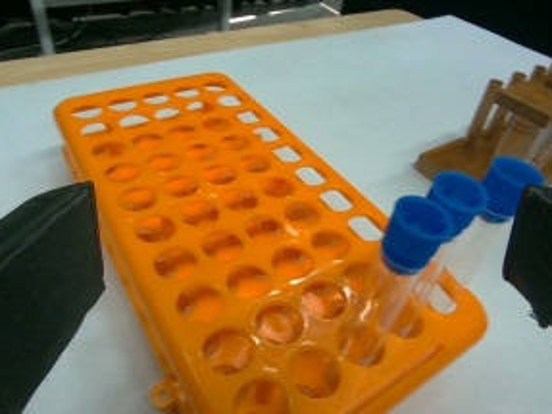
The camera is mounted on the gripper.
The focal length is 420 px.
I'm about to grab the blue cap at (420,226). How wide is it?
1.4 cm
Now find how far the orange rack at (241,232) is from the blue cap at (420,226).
9.5 cm
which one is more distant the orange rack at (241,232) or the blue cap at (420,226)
The orange rack
